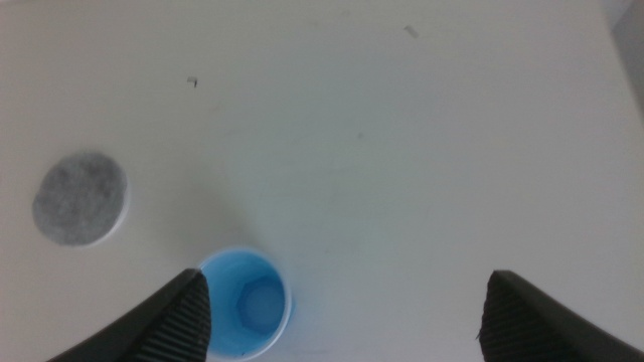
Compute the depth of the spot at (438, 189) in camera coordinates. [cm] Roughly is fine. Answer in a sentence.
Answer: The estimated depth of the spot at (438, 189) from the camera is 37 centimetres.
In terms of distance to the camera, which is greater: the spot at (622, 200) or the spot at (543, 21)? Answer in a sentence.
Answer: Looking at the spot at (622, 200) and the spot at (543, 21), the one further back is the spot at (543, 21).
What's the depth to the spot at (405, 212), in cm? Roughly is fine. Answer in a sentence.
Answer: From the viewpoint of this photo, the spot at (405, 212) is 37 centimetres away.
Estimate the camera's range to the spot at (592, 190). [cm] Roughly is fine. Answer in a sentence.
Answer: The distance between the lens and the spot at (592, 190) is 35 centimetres.
Depth estimate for the spot at (28, 334), please. [cm] Roughly is fine. Answer in a sentence.
Answer: The depth at the spot at (28, 334) is 38 centimetres.
How far off is the spot at (471, 72) from whoever took this picture, in cm? Roughly is fine. Answer in a sentence.
Answer: The photo places the spot at (471, 72) at a depth of 40 centimetres.
